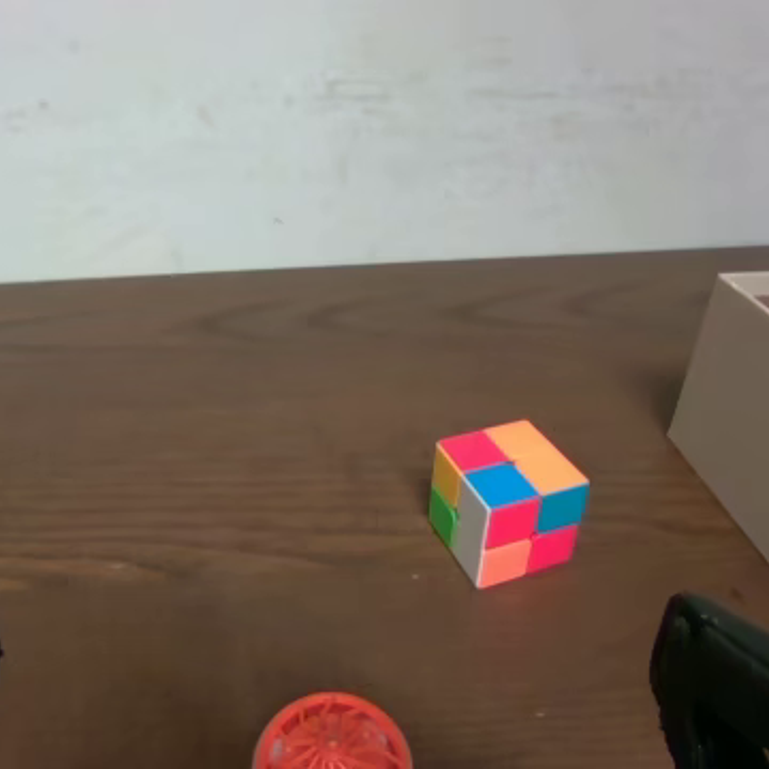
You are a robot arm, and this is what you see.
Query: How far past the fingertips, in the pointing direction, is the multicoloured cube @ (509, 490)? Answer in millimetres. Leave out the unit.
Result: 172
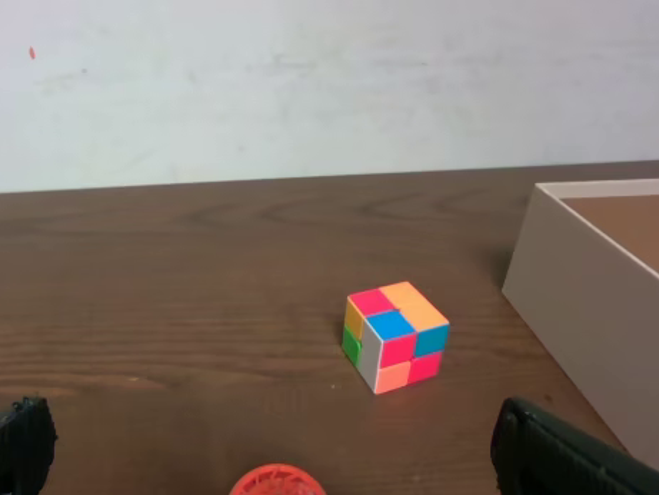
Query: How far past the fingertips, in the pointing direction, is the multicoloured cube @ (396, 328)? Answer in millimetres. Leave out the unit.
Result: 172
